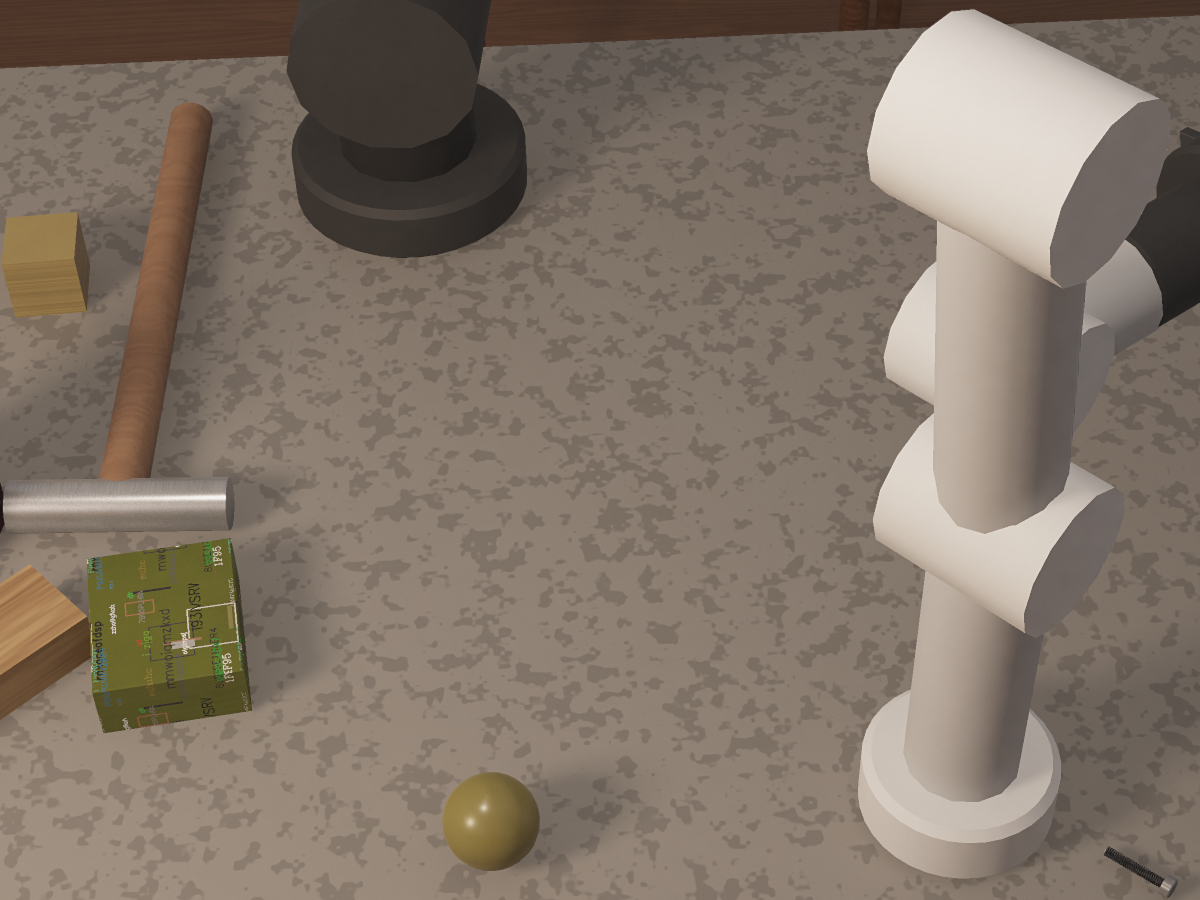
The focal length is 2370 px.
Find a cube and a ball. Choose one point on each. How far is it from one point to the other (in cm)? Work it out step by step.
Cube: pixel (46, 264), depth: about 127.2 cm
Ball: pixel (491, 821), depth: about 101.4 cm
Offset in the image plane: about 36.1 cm
Depth offset = 127.2 - 101.4 = 25.8 cm
Straight-line distance = sqrt(offset in the image plane^2 + depth offset^2) = sqrt(36.1^2 + 25.8^2) = 44.4 cm
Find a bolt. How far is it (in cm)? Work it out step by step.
Pixel: (1143, 872)
Edges: (1105, 849), (1173, 889)
Apparent size = sqrt((1173 - 1105)^2 + (889 - 849)^2) = 79 px
Physical size: about 3.4 cm
Distance = focal length * physical size / apparent size = 2370 * 3.4 / 79 = 102.0 cm
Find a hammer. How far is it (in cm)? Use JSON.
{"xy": [142, 383], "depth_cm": 122.4}
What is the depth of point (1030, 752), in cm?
103.9
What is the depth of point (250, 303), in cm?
130.1
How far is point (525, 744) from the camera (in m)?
1.09
